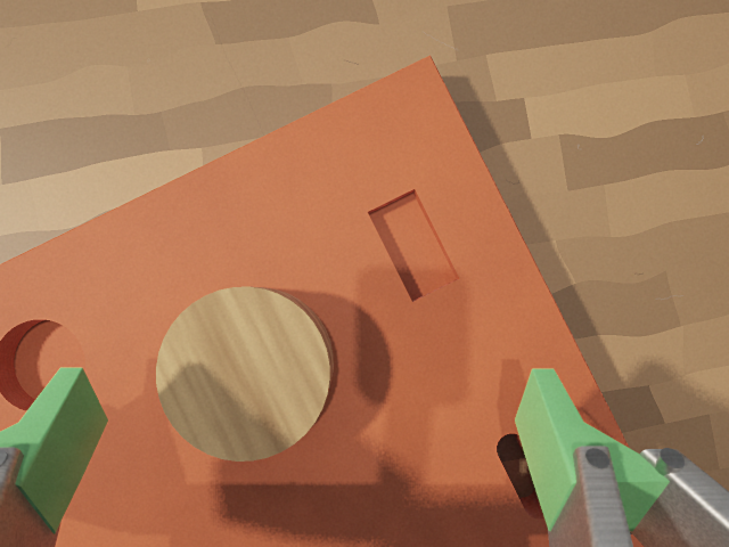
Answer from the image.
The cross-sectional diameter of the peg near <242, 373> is 49 mm.
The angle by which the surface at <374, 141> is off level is 0°.
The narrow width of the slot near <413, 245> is 17 mm.
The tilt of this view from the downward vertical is 2°.
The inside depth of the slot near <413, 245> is 6 mm.
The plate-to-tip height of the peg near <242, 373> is 20 mm.
